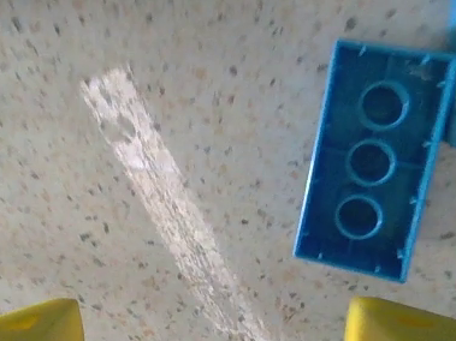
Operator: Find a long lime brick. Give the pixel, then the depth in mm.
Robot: not in frame
